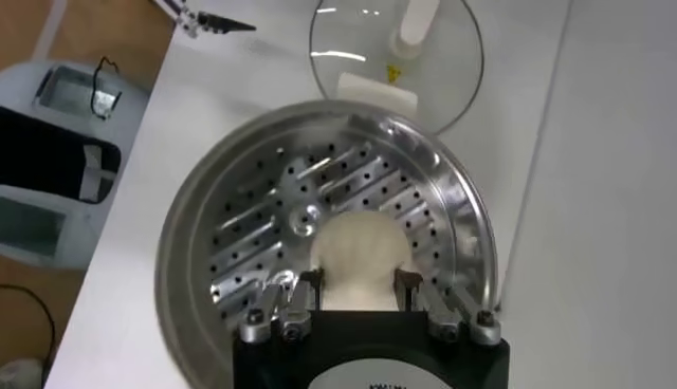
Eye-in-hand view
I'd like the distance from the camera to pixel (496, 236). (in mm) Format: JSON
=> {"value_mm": 554}
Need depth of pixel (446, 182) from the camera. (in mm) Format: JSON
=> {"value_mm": 347}
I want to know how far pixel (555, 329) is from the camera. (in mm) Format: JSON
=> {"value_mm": 551}
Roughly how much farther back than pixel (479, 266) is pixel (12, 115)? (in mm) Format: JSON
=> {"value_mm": 406}
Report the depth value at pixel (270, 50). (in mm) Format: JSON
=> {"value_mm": 523}
